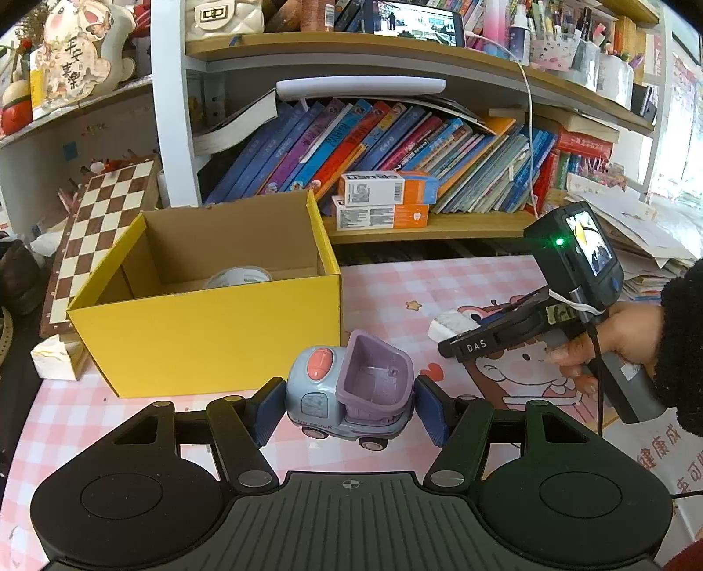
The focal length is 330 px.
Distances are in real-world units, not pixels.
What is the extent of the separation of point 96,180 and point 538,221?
582mm

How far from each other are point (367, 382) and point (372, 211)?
0.380 meters

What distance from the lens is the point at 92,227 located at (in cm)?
34.3

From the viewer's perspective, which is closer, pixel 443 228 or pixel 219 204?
pixel 219 204

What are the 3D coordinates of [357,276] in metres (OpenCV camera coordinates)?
(0.007, -0.038, 0.459)

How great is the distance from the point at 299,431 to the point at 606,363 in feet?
0.822

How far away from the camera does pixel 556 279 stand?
7.32 inches

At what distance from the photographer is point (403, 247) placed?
0.588 meters

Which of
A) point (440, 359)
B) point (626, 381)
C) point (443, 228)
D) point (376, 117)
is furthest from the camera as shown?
point (443, 228)

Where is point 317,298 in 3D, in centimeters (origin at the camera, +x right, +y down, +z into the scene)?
(-2.6, -0.3, 24.7)

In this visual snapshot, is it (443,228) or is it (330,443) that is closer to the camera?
(330,443)

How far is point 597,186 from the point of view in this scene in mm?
532

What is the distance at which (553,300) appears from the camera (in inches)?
7.73

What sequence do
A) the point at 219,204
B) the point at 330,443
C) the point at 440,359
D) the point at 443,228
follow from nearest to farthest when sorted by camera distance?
the point at 330,443
the point at 440,359
the point at 219,204
the point at 443,228

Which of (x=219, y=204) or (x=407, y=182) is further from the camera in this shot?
(x=407, y=182)

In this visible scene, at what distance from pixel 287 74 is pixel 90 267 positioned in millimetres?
494

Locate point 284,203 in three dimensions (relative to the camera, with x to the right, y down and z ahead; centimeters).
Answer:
(-8.9, -12.9, 40.4)

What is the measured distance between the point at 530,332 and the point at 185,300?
0.824 feet

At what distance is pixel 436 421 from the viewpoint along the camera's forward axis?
107mm

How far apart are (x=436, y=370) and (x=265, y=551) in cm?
30.1

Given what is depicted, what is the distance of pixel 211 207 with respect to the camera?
0.383m

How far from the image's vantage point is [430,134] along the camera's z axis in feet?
1.525

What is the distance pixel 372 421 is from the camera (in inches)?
4.92
